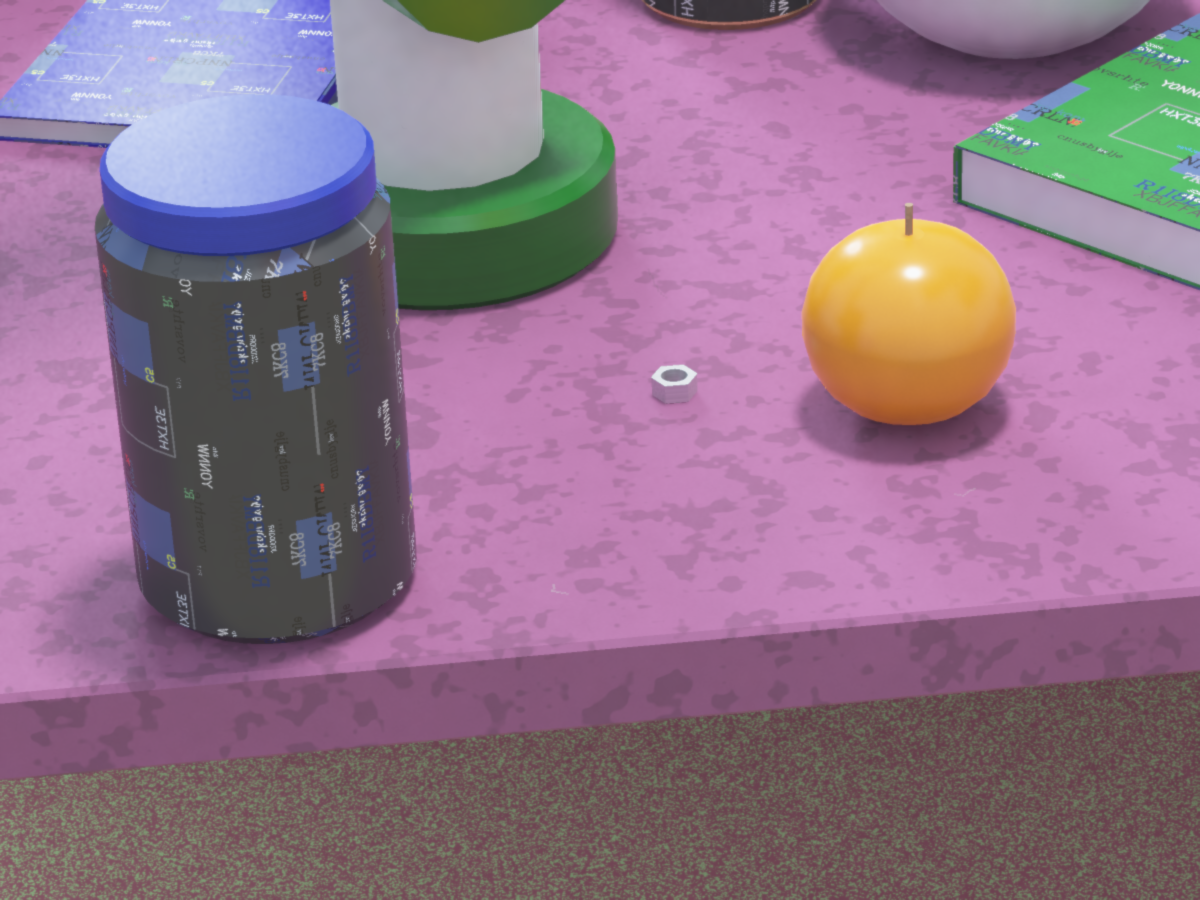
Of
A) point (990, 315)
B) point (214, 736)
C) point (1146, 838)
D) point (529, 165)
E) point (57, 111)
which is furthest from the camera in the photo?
point (1146, 838)

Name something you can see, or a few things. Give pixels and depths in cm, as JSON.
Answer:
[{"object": "nut", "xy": [674, 384], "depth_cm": 119.5}]

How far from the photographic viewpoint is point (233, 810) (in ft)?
7.742

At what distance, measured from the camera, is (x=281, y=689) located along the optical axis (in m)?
1.075

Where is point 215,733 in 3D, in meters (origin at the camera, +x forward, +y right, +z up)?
(1.080, -0.111, -0.082)

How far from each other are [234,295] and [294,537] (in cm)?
8.0

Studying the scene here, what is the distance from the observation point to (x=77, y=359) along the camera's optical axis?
1.240m

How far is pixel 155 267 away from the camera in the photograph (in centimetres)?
102.5

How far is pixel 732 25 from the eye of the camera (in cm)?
144.7

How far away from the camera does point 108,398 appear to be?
1216mm

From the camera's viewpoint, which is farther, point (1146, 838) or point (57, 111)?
point (1146, 838)

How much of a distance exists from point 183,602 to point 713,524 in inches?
6.51

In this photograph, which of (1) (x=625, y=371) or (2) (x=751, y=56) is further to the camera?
(2) (x=751, y=56)

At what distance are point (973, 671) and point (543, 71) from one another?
0.411 metres

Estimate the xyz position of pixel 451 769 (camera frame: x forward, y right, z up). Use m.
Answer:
(2.389, -0.095, -0.205)

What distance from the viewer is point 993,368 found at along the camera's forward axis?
1158 millimetres

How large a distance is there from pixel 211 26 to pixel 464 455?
1.107 feet

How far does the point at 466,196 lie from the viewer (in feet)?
4.119
